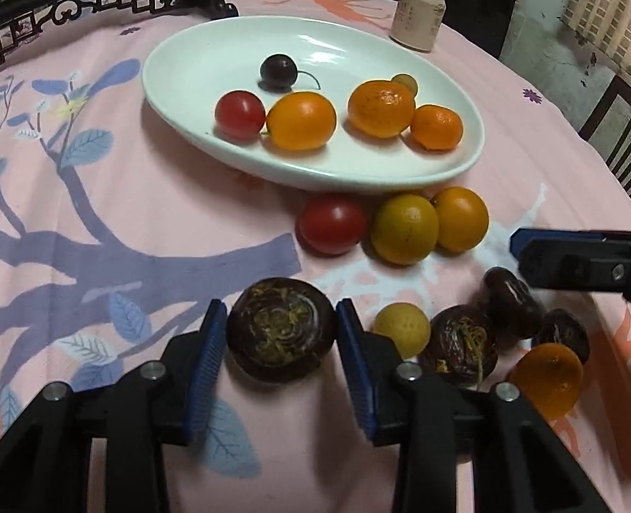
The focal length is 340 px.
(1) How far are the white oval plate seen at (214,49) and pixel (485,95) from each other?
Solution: It's about 0.309 m.
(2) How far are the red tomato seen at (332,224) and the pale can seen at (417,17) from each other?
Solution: It's about 0.366 m.
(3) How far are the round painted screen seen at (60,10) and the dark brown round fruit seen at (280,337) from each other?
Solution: It's about 0.408 m.
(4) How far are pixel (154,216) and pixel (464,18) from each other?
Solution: It's about 1.473 m.
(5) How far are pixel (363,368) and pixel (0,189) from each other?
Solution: It's about 0.230 m.
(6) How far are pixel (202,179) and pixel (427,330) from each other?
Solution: It's about 0.141 m.
